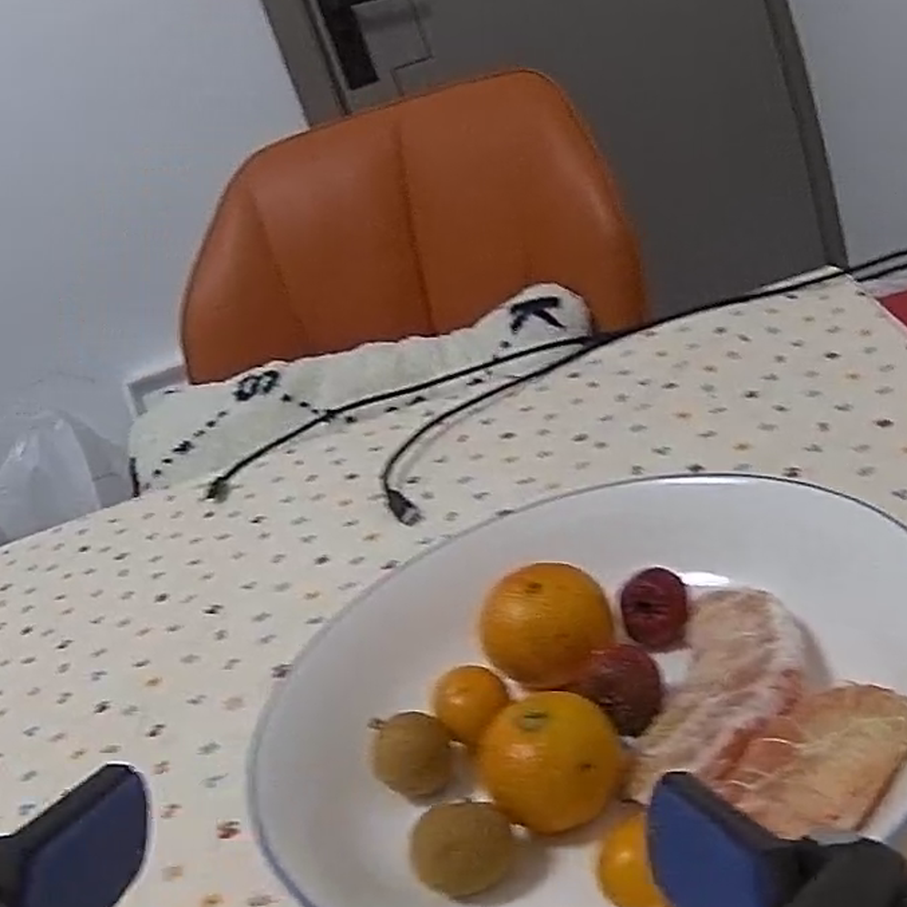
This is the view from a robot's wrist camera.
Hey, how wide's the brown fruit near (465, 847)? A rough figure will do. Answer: 28 mm
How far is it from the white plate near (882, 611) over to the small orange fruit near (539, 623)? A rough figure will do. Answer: 106 mm
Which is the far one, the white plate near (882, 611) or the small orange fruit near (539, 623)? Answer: the small orange fruit
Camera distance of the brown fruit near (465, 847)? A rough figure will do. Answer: 251 mm
